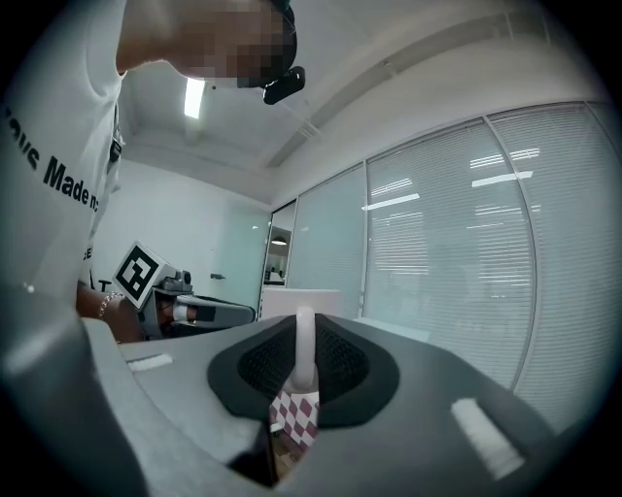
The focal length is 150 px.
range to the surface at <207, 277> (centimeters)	220
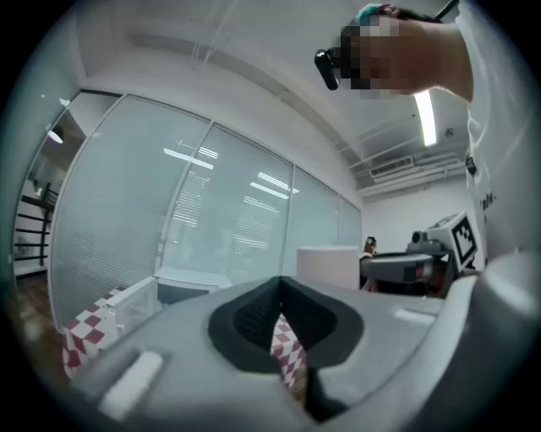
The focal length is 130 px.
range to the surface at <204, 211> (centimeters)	101
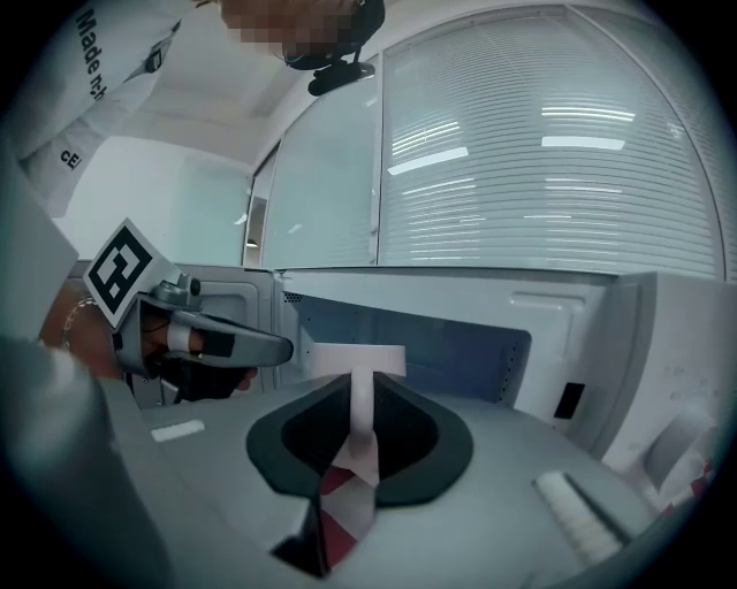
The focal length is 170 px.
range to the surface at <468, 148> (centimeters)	37
